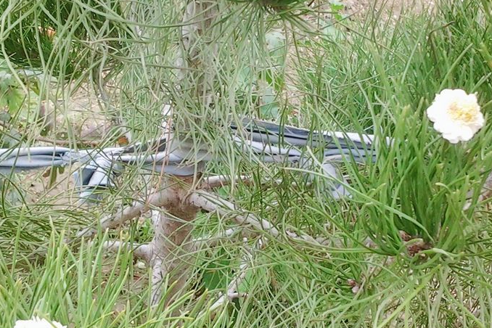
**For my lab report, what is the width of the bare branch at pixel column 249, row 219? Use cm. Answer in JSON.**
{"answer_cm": 1.2}

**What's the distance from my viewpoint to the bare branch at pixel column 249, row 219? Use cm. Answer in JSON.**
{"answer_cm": 101.8}

